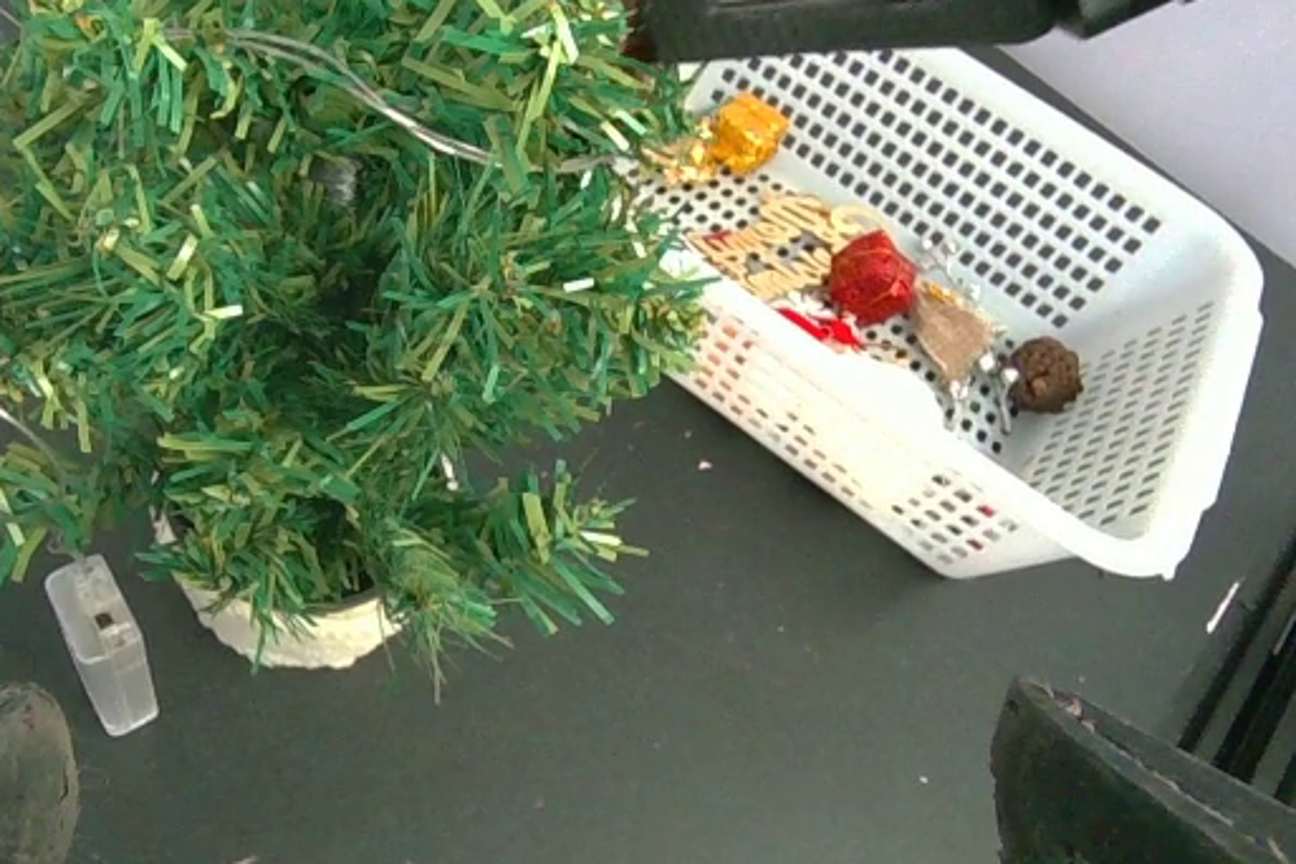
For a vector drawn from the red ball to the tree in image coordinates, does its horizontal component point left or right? left
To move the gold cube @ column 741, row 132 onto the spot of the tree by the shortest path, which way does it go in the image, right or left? left
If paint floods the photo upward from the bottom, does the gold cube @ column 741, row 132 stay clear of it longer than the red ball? yes
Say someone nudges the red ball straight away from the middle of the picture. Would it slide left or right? right
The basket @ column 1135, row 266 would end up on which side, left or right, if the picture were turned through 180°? left
